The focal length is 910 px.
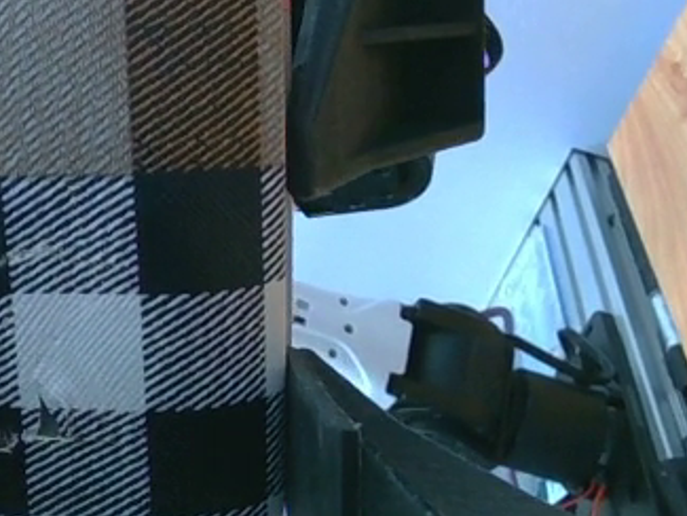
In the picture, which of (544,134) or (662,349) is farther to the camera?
(544,134)

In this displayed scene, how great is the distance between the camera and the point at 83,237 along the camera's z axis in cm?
10.2

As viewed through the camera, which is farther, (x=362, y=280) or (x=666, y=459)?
(x=362, y=280)

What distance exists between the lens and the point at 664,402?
57.9cm

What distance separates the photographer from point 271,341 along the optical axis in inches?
4.43

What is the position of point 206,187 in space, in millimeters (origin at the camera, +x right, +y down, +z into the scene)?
(-16, -8, 104)

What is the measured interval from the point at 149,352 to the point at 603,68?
74.8cm

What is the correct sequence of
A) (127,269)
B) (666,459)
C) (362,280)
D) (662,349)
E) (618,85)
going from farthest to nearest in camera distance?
(362,280) > (618,85) > (662,349) > (666,459) > (127,269)

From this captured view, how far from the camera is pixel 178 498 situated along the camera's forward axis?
0.352 feet

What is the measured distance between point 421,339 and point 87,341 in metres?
0.465

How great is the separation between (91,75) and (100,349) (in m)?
0.032

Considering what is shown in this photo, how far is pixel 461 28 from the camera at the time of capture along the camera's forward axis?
0.200 metres

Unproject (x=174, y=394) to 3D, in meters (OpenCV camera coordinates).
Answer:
(-0.020, 0.016, 0.106)

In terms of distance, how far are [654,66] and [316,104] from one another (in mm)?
642

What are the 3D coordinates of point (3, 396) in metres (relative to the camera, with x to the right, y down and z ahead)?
(-0.043, 0.018, 0.109)

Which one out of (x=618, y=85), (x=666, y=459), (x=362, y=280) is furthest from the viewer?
(x=362, y=280)

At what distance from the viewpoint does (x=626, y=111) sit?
82.2cm

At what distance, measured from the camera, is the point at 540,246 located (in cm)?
85.5

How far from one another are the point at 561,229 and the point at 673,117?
6.25 inches

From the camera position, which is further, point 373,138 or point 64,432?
point 373,138

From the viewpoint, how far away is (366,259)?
92.6cm

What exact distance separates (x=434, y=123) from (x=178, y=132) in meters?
0.102

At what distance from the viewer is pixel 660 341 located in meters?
0.608
